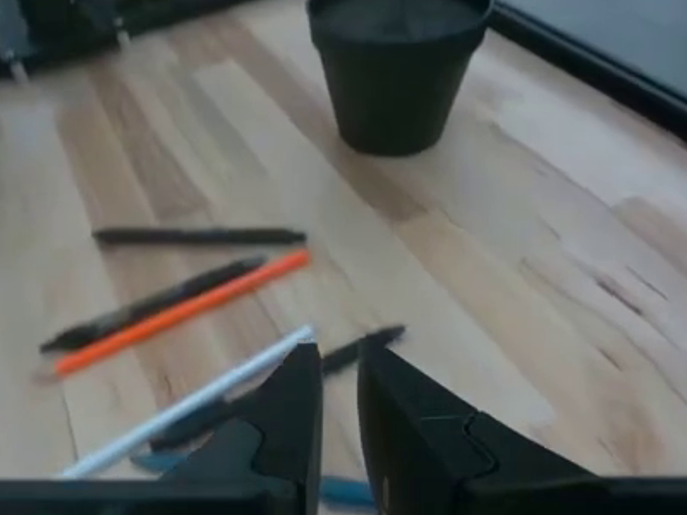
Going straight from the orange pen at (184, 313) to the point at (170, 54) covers 33 centimetres.
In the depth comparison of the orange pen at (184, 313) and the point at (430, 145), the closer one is the orange pen at (184, 313).
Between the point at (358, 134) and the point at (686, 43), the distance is 240 centimetres.
